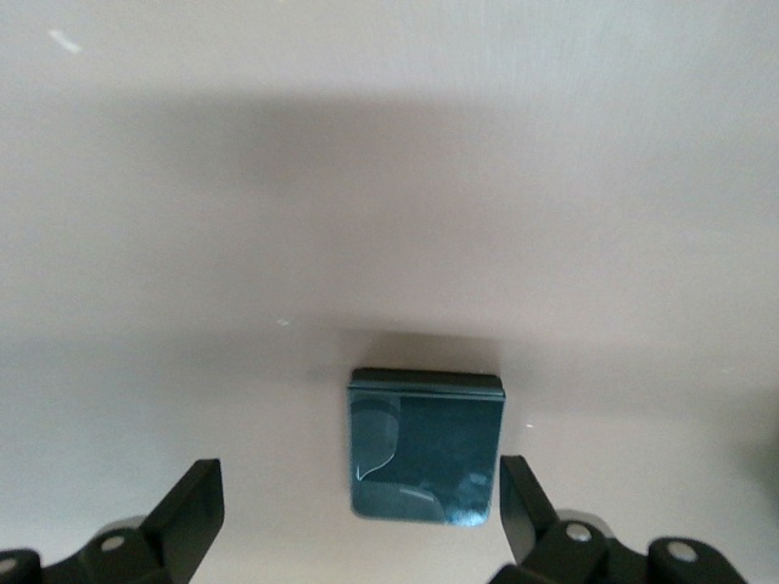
Along the tool axis, the phone at (426, 460) sits beyond the tool tip by 2.3 inches.
Relative to the end effector, the phone at (426, 460) falls on the right.
